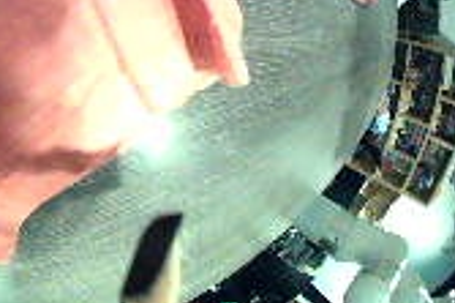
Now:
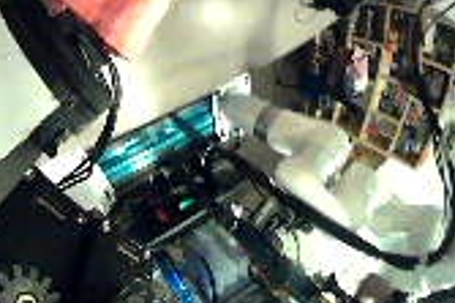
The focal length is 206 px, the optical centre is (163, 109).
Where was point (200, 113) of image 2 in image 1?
hidden
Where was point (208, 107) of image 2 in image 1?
hidden
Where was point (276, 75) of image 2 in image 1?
hidden
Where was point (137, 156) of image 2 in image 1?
hidden
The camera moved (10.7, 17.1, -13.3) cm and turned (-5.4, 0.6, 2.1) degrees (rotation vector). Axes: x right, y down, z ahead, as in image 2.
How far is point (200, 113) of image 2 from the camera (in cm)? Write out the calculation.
Same point in image 1: hidden, so can't triangulate
Estimated depth ≈ 52.6 cm
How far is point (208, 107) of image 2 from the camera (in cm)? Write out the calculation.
Same point in image 1: hidden, so can't triangulate
Estimated depth ≈ 53.4 cm
